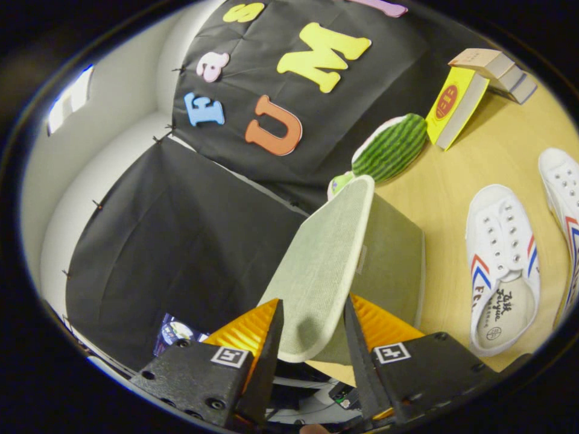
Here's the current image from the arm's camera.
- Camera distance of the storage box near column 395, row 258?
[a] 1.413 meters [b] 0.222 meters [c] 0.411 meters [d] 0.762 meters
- [b] 0.222 meters
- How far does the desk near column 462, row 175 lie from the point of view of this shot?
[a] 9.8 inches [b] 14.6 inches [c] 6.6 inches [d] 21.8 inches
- [a] 9.8 inches
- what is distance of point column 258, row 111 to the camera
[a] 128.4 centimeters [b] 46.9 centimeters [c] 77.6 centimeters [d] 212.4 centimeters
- [c] 77.6 centimeters
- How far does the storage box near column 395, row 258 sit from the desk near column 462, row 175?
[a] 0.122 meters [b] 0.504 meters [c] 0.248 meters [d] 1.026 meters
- [c] 0.248 meters
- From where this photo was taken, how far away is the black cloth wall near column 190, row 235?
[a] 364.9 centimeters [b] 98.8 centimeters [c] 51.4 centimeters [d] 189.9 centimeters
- [b] 98.8 centimeters
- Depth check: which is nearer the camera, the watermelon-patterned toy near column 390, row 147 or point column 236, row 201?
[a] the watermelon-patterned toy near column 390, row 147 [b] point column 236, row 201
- [a] the watermelon-patterned toy near column 390, row 147
